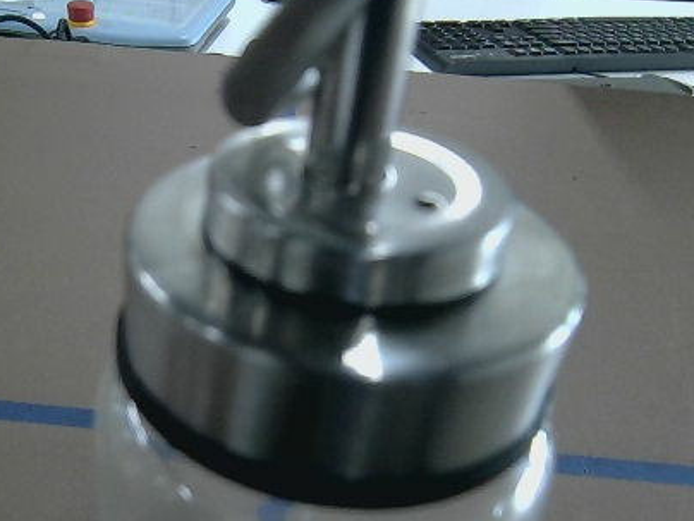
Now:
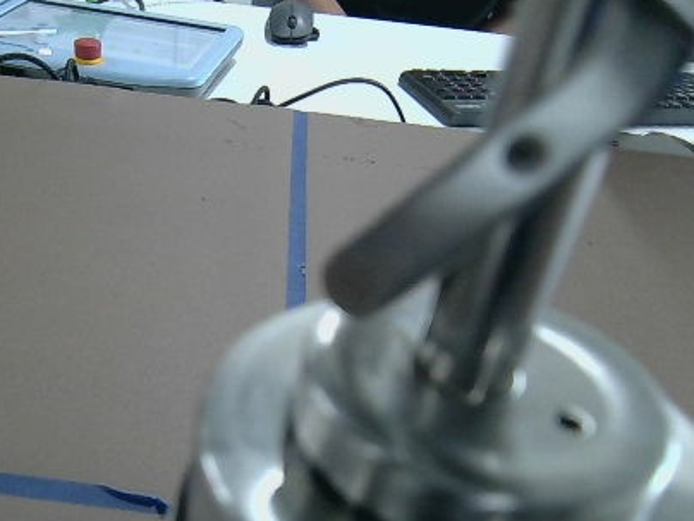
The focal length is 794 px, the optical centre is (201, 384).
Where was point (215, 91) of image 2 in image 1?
[209, 49]
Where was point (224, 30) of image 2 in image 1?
out of view
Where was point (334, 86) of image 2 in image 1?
hidden
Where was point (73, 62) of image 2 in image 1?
[65, 23]
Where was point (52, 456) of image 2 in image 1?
[49, 385]
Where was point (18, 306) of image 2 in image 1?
[14, 251]
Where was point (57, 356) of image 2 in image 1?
[53, 295]
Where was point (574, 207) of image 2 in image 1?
moved
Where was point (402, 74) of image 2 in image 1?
hidden
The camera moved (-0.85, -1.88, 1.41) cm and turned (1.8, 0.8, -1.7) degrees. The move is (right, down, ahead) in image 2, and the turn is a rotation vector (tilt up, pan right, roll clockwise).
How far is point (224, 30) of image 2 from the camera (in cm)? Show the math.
Match in image 1: out of view, so can't triangulate
Depth: about 97.5 cm
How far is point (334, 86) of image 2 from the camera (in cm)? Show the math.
Match in image 1: hidden, so can't triangulate
Depth: about 92.9 cm
